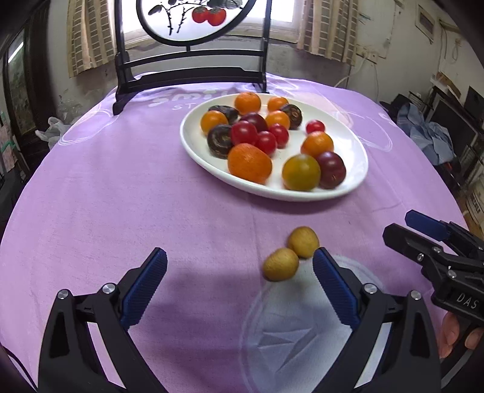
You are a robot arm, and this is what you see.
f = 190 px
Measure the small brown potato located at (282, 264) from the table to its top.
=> 1.9 centimetres
